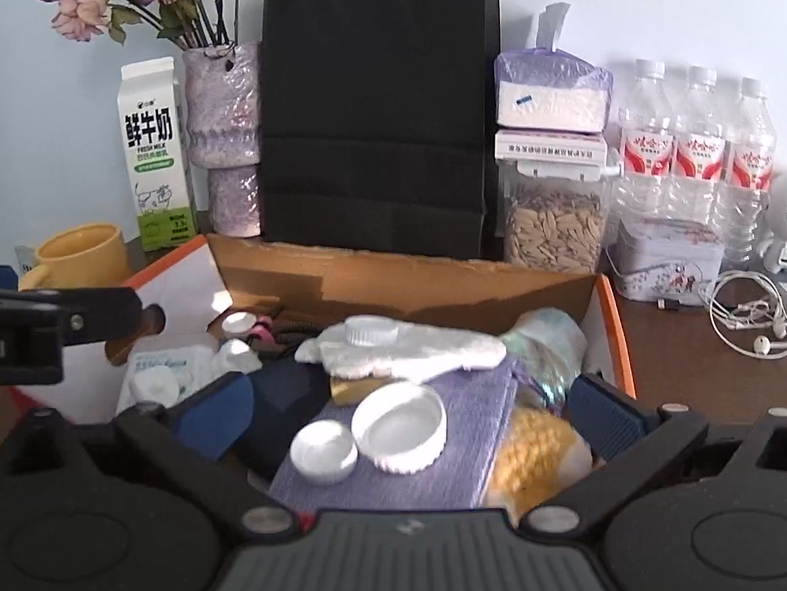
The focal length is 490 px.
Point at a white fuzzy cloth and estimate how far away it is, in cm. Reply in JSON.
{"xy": [412, 346], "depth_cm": 25.1}
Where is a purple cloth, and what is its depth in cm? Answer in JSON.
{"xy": [471, 418], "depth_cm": 20.9}
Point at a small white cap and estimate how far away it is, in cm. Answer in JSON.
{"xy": [324, 452], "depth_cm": 19.5}
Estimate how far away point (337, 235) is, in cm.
53.4
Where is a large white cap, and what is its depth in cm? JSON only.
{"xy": [400, 428], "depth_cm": 21.0}
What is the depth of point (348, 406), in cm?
23.5
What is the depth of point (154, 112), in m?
0.493
